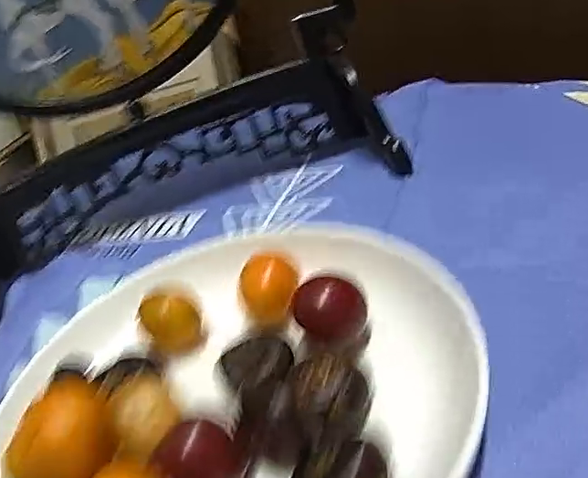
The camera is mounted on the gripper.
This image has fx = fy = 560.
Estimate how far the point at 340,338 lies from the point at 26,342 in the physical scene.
My estimate is 26.3 centimetres.
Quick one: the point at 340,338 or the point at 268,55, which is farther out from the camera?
The point at 268,55, it's more distant.
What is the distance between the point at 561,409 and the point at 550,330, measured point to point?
Roughly 5.2 centimetres.
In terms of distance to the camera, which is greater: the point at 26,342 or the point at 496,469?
That's the point at 26,342.
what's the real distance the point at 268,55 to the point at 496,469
Estimated: 113.2 centimetres.
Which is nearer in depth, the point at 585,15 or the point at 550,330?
The point at 550,330, by the look of it.
